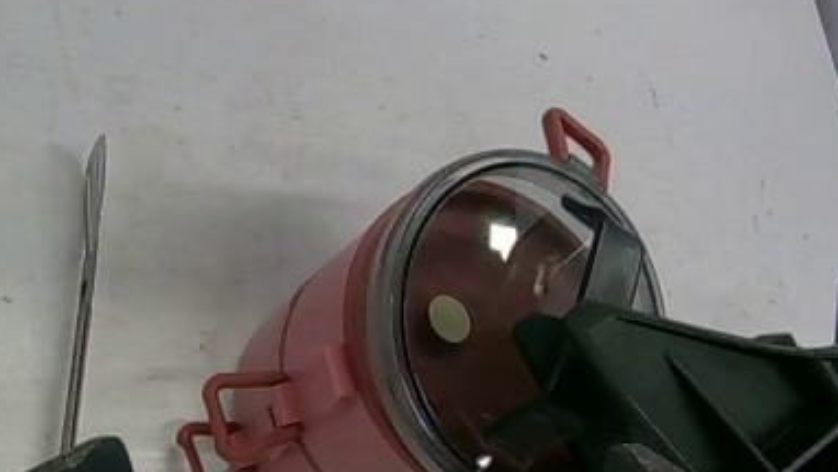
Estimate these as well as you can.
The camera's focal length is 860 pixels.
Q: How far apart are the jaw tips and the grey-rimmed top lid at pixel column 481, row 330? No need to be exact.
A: Around 8 inches
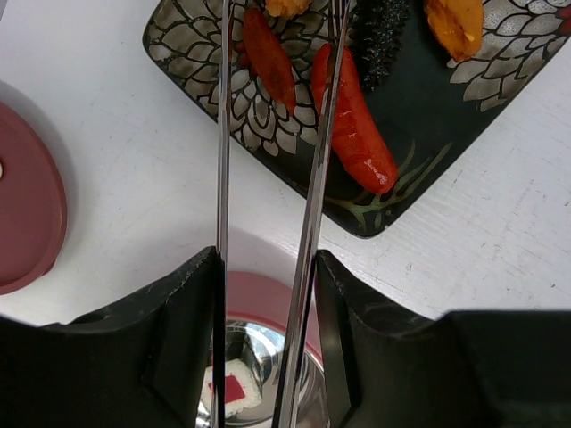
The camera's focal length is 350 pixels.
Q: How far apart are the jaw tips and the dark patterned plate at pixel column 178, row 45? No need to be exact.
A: Around 6 inches
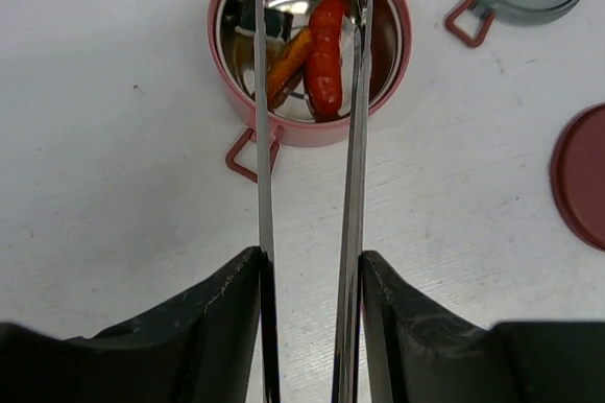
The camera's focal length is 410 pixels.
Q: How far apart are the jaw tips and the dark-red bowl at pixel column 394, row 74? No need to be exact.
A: Around 8 inches
